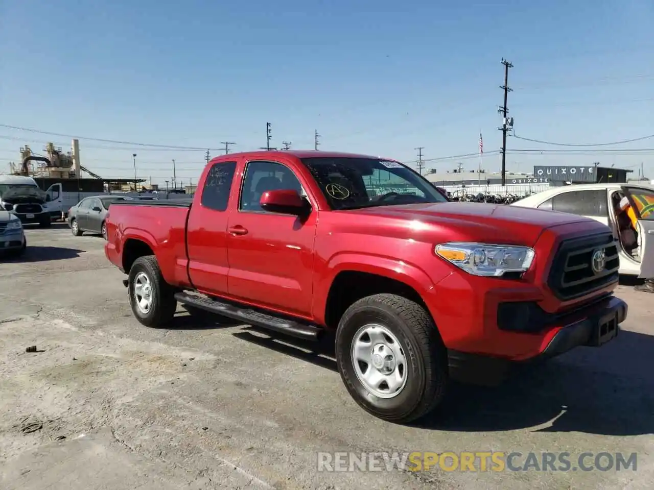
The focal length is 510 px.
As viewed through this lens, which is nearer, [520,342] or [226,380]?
[520,342]

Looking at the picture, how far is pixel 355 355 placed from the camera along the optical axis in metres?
3.72

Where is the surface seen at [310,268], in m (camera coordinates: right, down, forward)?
(-0.13, 0.18, 4.02)

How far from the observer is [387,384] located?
3564mm

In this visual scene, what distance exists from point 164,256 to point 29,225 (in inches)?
806

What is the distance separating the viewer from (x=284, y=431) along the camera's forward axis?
3469 millimetres

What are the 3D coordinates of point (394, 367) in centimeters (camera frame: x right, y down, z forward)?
(46, 84, 353)

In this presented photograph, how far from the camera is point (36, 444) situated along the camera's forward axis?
3342 millimetres

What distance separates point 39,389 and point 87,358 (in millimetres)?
760

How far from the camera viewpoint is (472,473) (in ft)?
9.70

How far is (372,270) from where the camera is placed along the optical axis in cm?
355

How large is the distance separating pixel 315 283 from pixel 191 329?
8.67 ft

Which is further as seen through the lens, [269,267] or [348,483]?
[269,267]

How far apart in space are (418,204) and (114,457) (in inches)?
116

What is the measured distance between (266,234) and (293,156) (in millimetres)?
751

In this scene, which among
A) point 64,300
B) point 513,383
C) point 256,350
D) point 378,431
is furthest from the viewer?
point 64,300

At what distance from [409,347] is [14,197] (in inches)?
900

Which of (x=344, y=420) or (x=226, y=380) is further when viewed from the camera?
(x=226, y=380)

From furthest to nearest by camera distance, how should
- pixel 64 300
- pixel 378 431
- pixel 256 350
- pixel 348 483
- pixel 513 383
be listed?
pixel 64 300 > pixel 256 350 > pixel 513 383 > pixel 378 431 > pixel 348 483

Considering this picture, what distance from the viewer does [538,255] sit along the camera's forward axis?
318 cm

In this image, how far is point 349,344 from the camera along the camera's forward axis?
375 centimetres

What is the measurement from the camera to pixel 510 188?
36531 millimetres

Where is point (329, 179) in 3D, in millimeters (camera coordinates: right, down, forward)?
(20, -560, 4395)
